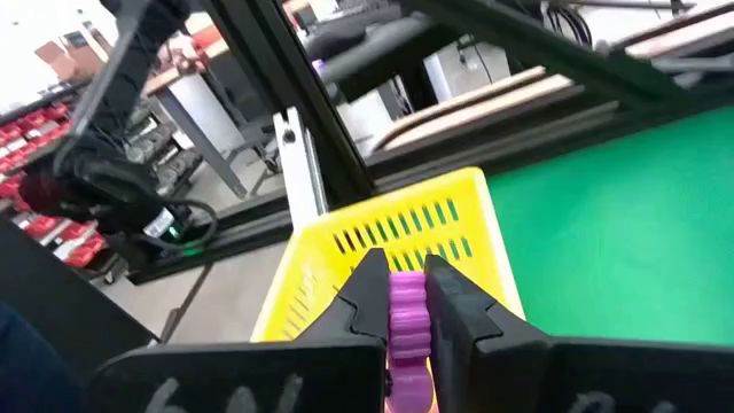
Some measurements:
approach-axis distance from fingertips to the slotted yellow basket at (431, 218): 9 cm
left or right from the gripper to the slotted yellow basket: right
